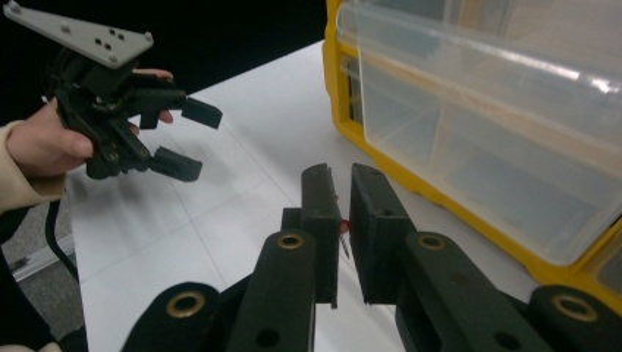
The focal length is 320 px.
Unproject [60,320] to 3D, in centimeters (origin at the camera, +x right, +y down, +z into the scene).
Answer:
(-80.7, 46.9, 102.3)

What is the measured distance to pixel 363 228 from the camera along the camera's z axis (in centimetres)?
8.5

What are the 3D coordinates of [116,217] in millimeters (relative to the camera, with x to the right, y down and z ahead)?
(-205, 45, 335)

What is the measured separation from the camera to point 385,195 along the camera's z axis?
0.086 metres

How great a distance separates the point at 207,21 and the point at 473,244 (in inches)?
40.85

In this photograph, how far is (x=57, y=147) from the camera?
28.4cm

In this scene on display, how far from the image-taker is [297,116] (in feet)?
1.400

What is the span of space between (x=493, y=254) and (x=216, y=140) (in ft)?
1.079

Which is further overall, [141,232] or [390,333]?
[141,232]

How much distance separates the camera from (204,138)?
1.366 ft

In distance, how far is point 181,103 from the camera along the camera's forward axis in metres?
0.332

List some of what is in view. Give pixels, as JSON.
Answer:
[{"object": "red pin", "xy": [344, 226]}]

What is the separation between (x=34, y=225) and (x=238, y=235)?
1.477 metres

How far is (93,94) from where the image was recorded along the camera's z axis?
27.2 cm

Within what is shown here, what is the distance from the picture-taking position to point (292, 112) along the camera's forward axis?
435mm

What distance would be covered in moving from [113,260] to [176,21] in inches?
35.50

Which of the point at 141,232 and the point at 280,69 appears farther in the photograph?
the point at 280,69

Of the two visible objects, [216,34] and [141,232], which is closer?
[141,232]
